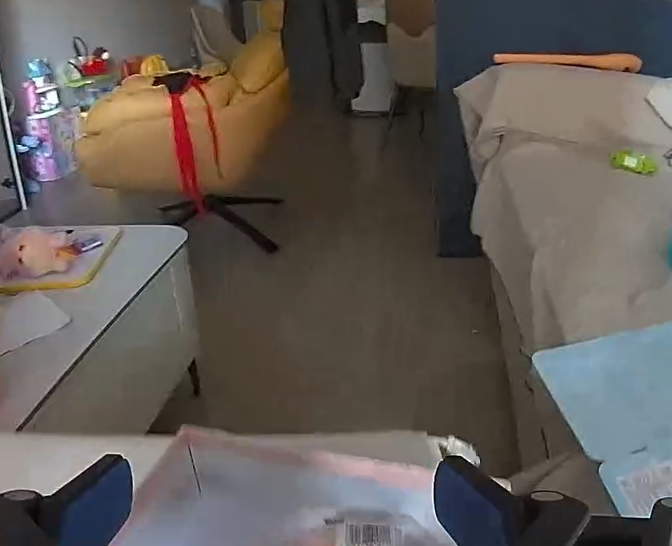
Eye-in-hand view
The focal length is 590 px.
**Question:** Where in the image do you see a low white cabinet, and how far from the camera (in centimeters)?
**Answer:** (112,329), 84.0 cm

**Question:** does the grey-covered sofa seen at (591,232) exceed 50 cm in distance from the camera
Yes or no?
**Answer:** Yes.

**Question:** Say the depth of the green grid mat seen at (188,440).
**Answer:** Not in view.

